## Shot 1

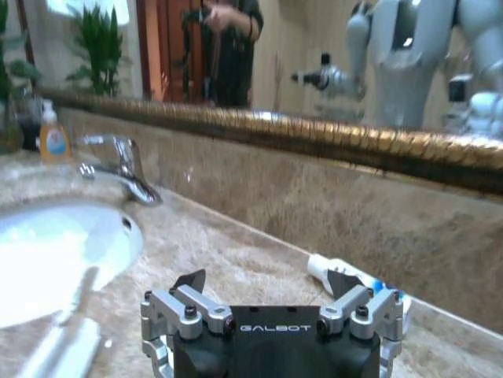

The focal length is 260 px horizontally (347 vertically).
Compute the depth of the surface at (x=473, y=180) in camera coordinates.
30.5 centimeters
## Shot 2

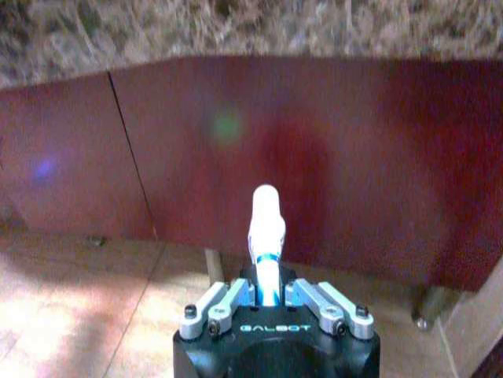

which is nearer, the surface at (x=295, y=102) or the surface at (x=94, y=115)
the surface at (x=295, y=102)
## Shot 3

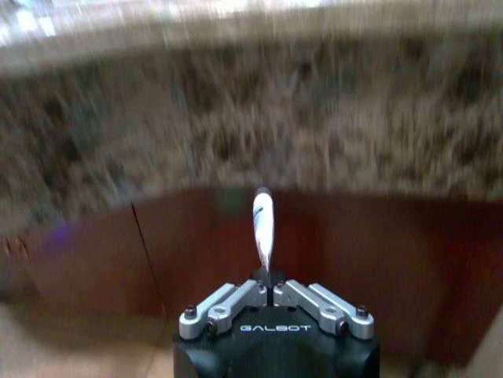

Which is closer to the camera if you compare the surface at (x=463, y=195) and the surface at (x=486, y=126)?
the surface at (x=486, y=126)
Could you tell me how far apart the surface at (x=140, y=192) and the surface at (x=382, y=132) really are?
38.0 centimeters
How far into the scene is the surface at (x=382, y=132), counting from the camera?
35.3 centimeters
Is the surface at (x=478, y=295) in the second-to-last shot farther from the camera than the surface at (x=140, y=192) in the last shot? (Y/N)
Y
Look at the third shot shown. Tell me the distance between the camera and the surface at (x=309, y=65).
32.9 centimeters
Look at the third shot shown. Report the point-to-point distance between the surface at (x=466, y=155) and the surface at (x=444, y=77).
9.6 centimeters
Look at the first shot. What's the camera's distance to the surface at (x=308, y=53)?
264.8 centimeters
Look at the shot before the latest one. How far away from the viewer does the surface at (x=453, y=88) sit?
37.8 centimeters
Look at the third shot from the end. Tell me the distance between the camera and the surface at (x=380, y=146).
35.2 centimeters
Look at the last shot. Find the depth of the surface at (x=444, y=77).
30.3 centimeters
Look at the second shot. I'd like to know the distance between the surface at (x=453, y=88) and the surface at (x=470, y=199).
17.2 centimeters
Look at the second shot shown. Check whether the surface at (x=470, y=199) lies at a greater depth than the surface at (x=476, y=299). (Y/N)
N
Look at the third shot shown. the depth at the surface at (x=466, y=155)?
34.1 centimeters
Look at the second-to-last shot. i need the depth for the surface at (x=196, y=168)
53.3 centimeters
